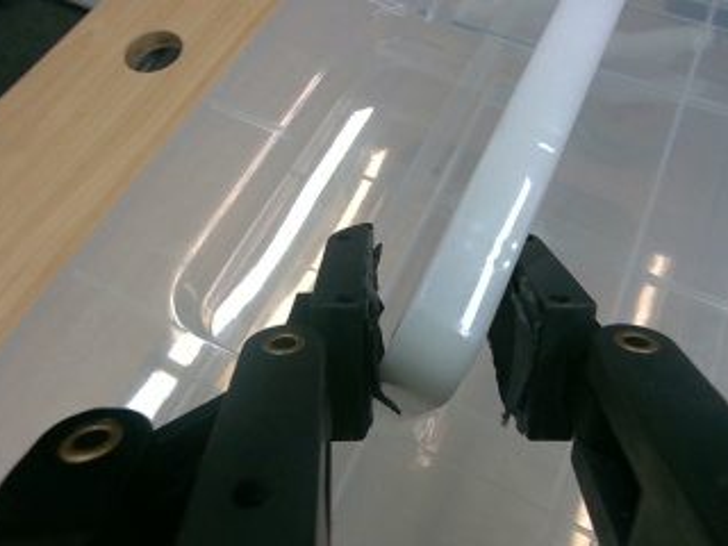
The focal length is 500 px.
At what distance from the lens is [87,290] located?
1.107ft

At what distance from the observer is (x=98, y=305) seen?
0.332 m

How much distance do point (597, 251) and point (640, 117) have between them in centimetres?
12.1

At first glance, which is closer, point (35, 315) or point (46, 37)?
point (35, 315)

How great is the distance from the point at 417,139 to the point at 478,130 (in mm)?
46

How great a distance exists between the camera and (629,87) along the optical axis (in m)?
0.364

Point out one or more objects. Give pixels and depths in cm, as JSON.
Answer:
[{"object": "lid", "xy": [695, 171], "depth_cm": 33.0}, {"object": "white handle", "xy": [503, 192], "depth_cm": 9.6}]

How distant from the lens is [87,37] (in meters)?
0.442

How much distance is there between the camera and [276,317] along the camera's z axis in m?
0.315

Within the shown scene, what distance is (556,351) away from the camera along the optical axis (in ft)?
0.266

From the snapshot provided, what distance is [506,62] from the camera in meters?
0.387

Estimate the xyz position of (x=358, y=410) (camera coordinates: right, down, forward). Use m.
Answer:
(-0.001, 0.024, 0.087)

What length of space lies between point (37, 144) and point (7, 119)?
0.133 ft

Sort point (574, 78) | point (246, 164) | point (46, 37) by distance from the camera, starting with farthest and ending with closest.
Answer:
1. point (46, 37)
2. point (246, 164)
3. point (574, 78)

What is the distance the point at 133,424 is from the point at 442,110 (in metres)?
0.352

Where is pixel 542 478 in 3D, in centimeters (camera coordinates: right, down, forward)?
(9.7, 11.2, 26.1)

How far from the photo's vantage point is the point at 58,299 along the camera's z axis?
1.105ft
